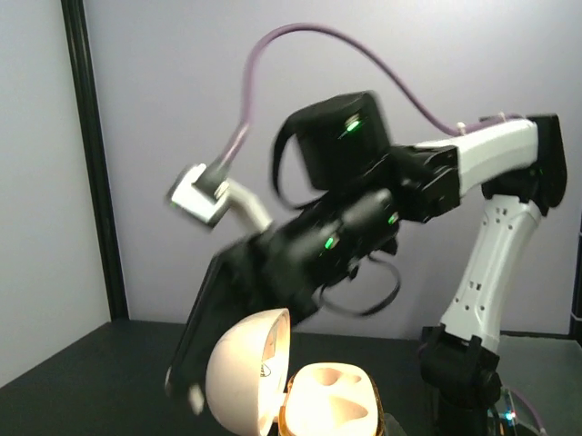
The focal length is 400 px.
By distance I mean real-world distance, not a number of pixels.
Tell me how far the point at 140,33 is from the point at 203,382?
0.811m

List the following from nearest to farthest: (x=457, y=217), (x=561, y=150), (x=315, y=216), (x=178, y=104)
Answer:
(x=315, y=216)
(x=561, y=150)
(x=457, y=217)
(x=178, y=104)

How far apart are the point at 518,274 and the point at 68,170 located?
943 mm

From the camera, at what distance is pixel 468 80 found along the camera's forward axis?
68.9 centimetres

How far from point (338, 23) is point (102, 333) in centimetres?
81.1

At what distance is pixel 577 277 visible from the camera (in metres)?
0.681

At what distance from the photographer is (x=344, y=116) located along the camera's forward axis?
0.897 feet

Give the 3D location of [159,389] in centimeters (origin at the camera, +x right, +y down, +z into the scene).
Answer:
(-21.7, 28.6, 67.8)

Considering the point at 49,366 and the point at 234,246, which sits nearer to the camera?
the point at 234,246

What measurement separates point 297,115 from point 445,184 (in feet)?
0.445

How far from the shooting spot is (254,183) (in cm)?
85.4

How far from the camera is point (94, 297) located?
0.955 m

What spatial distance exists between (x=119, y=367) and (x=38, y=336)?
7.69 inches

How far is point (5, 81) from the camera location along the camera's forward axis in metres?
0.744

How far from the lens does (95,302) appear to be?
960 millimetres

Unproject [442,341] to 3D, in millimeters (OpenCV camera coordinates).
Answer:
(191, 156, 479)

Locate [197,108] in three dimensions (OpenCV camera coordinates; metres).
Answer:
(-0.194, -0.231, 0.856)

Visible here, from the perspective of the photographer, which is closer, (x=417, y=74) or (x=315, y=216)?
(x=315, y=216)

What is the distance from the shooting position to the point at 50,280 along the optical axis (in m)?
0.842

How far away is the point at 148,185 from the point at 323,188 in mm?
720

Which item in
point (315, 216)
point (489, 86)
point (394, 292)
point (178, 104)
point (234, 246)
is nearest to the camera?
point (234, 246)

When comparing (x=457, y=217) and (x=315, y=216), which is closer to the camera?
(x=315, y=216)

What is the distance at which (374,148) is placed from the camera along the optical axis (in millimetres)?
291
